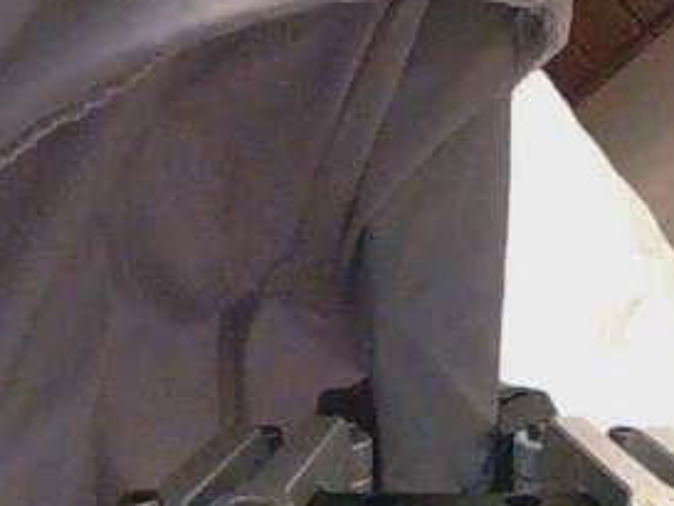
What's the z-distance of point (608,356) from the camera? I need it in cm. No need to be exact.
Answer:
99 centimetres
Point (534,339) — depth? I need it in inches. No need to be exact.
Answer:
34 inches
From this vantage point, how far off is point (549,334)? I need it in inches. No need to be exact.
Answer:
35 inches
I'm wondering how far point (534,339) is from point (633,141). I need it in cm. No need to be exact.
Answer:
276 centimetres
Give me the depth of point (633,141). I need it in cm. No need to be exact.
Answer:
343 centimetres
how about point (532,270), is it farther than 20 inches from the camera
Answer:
Yes
